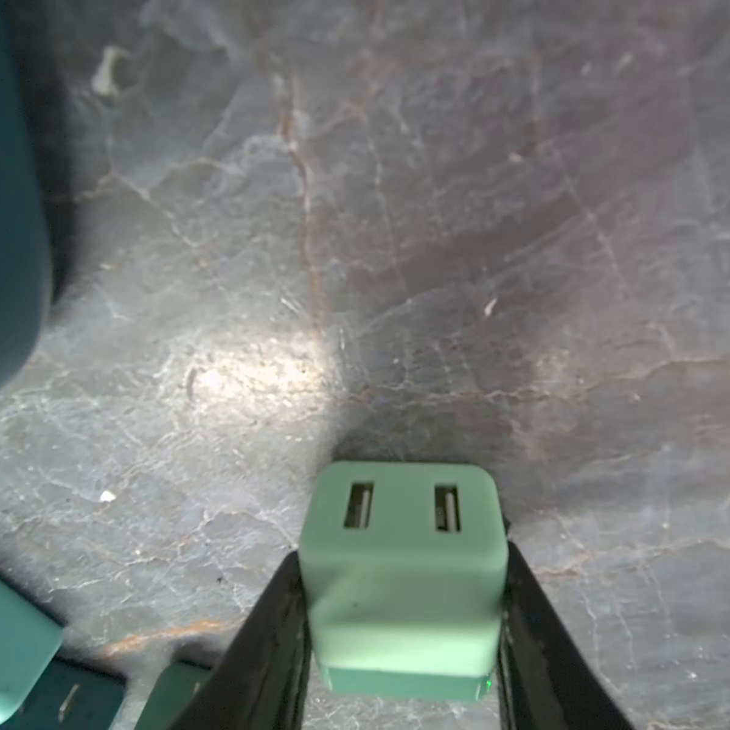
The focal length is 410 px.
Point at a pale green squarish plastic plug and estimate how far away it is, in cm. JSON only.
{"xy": [402, 541], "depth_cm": 7.5}
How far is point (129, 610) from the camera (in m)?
0.13
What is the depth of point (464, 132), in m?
0.07
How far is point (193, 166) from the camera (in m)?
0.07
